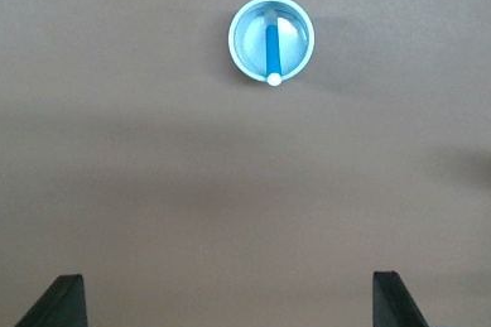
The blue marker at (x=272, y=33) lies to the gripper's right.
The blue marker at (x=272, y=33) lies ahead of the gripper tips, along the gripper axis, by 39.5 centimetres.
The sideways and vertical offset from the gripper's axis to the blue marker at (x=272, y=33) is 2.6 centimetres right and 9.5 centimetres up.
